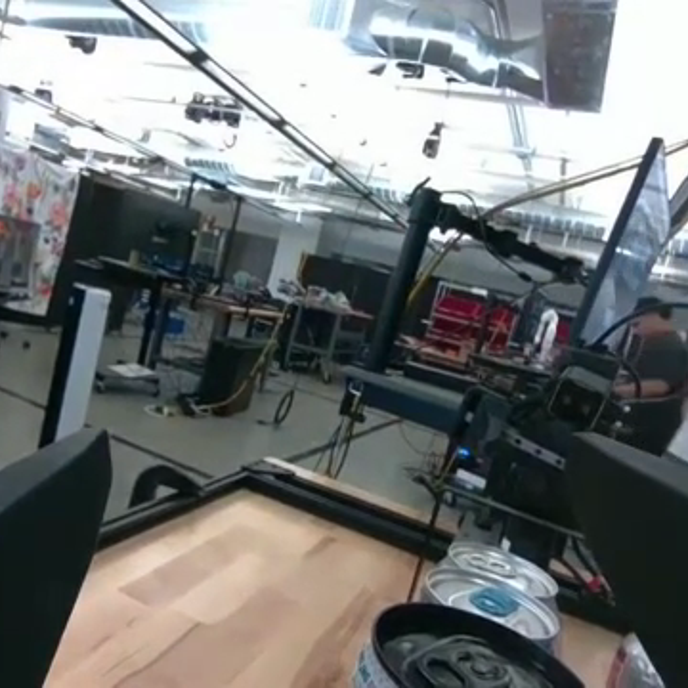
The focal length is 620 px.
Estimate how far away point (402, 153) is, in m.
4.996
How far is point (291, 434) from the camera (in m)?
4.007
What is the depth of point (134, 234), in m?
4.184
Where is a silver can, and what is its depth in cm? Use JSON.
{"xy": [473, 591], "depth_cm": 24.9}
